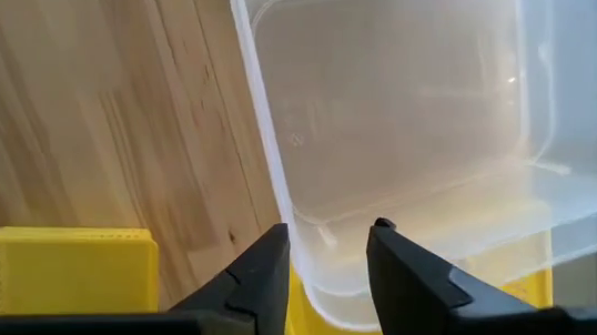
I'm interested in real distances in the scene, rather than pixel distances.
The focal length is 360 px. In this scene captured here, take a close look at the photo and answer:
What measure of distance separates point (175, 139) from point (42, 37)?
0.444ft

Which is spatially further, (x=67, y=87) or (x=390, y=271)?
(x=67, y=87)

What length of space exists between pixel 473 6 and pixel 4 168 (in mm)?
475

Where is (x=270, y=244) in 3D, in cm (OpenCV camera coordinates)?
(-0.7, 1.9, 8.8)

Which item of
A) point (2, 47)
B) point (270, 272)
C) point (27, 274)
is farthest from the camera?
point (27, 274)

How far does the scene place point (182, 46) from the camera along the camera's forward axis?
1.079 ft

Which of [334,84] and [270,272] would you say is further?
[334,84]

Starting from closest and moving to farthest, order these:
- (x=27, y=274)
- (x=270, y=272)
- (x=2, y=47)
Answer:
(x=270, y=272) → (x=2, y=47) → (x=27, y=274)

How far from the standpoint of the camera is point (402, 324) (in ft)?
0.261

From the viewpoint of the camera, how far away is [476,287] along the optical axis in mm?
66

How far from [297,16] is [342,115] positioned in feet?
0.342

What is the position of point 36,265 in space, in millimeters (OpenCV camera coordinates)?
(-244, 91, 327)

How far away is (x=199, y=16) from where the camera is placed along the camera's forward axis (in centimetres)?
32.8

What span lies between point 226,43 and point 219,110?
6.2 centimetres

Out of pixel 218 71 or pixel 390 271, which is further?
pixel 218 71

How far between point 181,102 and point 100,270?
0.179 m

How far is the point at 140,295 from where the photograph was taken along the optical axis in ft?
1.163

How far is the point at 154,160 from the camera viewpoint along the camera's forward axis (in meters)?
0.341

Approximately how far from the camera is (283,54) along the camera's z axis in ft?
1.133

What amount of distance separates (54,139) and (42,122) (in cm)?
1.7

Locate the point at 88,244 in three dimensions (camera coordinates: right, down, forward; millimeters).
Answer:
(-195, 72, 328)

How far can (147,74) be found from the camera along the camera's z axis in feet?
1.069

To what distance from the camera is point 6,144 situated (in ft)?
1.011
